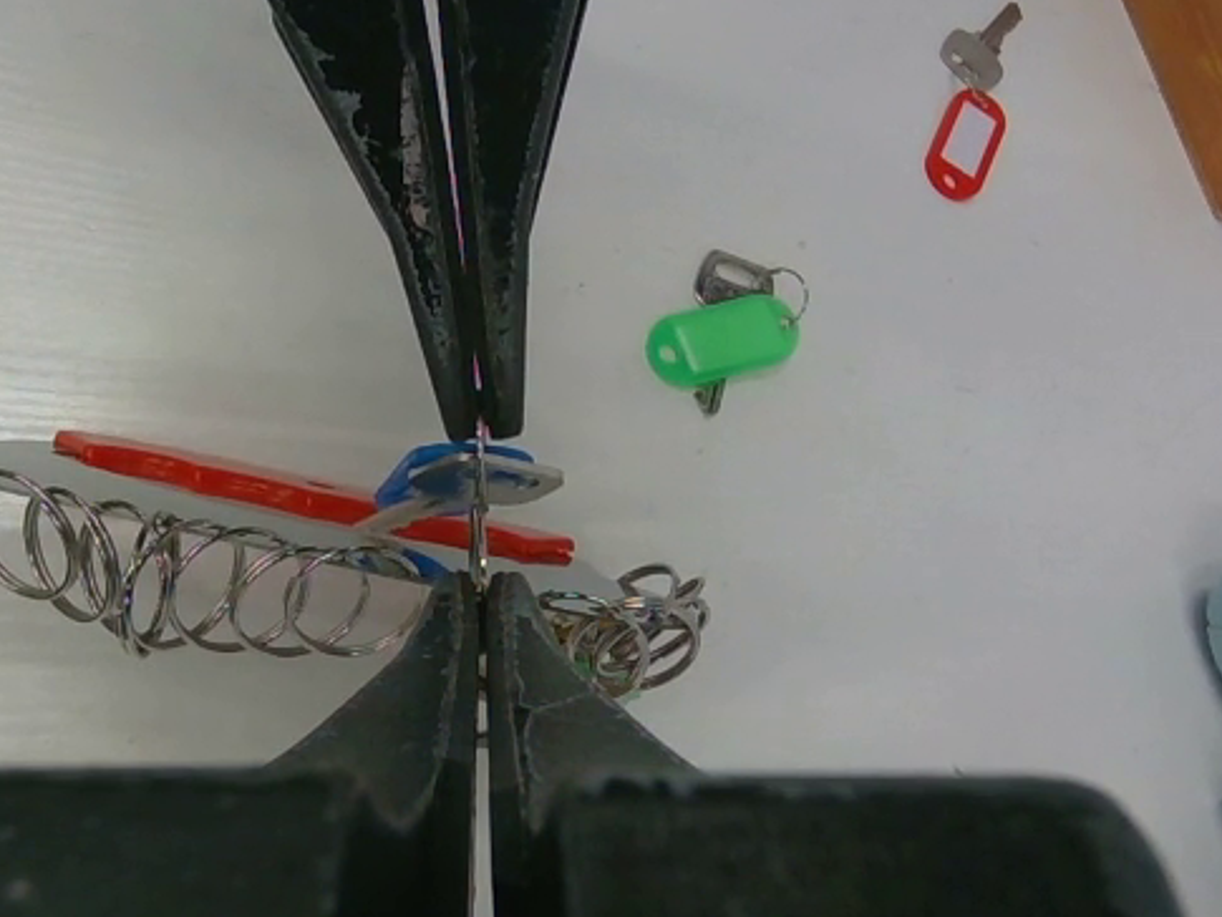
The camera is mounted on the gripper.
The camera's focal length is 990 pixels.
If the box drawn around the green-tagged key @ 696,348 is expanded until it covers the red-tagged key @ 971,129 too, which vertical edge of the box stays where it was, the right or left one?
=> Left.
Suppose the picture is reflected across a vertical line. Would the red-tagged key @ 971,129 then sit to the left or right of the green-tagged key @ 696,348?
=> Left.
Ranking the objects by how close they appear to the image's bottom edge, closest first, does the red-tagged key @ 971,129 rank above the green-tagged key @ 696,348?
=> No.
